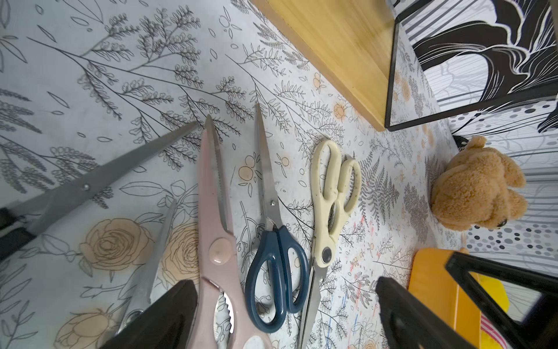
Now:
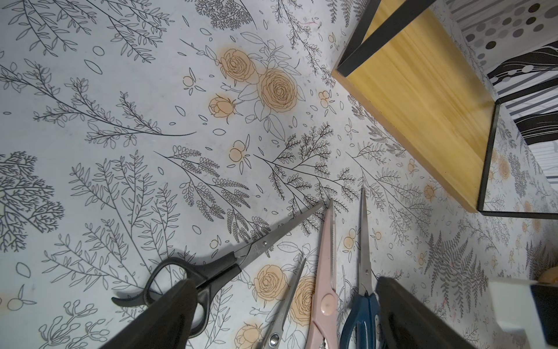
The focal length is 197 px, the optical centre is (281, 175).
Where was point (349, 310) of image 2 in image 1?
[255, 251]
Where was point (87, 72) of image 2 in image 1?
out of view
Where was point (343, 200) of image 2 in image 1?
[230, 120]
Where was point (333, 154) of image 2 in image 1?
[205, 56]
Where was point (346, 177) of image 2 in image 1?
[231, 90]
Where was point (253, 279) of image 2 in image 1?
[78, 245]
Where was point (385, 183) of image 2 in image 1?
[288, 99]
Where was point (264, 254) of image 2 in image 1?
[94, 204]
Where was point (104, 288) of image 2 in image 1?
out of view
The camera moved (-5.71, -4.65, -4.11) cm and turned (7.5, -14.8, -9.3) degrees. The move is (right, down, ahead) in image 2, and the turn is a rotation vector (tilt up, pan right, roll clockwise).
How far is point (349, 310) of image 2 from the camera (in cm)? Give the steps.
Match in image 1: (255, 251)
Lens distortion: small, but non-square pixels can throw off triangulation
Depth ≈ 19.6 cm
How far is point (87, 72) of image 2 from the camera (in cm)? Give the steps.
Match in image 1: out of view, so can't triangulate
Depth ≈ 12.8 cm
